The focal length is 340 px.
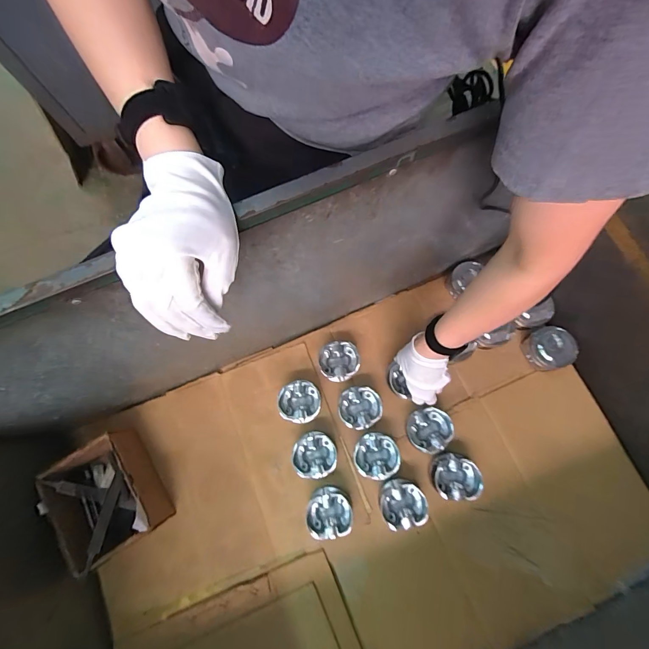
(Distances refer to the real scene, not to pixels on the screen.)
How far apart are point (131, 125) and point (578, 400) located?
2.817ft

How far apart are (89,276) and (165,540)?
1.894 ft

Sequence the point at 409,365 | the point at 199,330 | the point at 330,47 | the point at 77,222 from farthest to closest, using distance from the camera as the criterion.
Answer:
1. the point at 77,222
2. the point at 409,365
3. the point at 199,330
4. the point at 330,47

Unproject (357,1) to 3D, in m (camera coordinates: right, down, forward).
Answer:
(0.017, -0.170, 0.178)

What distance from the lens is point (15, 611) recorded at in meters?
0.498

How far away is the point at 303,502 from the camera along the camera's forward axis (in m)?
0.664

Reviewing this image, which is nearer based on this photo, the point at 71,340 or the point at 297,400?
the point at 71,340

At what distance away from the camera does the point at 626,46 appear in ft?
0.480

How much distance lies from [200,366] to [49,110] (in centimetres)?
72.2

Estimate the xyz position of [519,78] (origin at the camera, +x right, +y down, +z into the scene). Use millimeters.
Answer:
(114, -144, 198)

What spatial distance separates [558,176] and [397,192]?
179 mm

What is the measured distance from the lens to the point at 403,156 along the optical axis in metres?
0.320

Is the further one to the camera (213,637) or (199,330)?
(213,637)

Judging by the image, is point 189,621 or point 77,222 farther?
point 77,222

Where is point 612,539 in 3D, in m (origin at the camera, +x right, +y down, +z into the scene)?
(0.525, 0.393, 0.617)

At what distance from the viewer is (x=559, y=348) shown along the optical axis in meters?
0.671

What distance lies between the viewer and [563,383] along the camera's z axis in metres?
0.702

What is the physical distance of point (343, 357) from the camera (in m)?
0.724

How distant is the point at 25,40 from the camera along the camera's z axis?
701 mm

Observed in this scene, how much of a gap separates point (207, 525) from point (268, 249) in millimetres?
581

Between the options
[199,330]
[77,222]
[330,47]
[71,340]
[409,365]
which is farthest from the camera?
[77,222]

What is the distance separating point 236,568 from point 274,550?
0.079m

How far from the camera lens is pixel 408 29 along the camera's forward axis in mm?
183
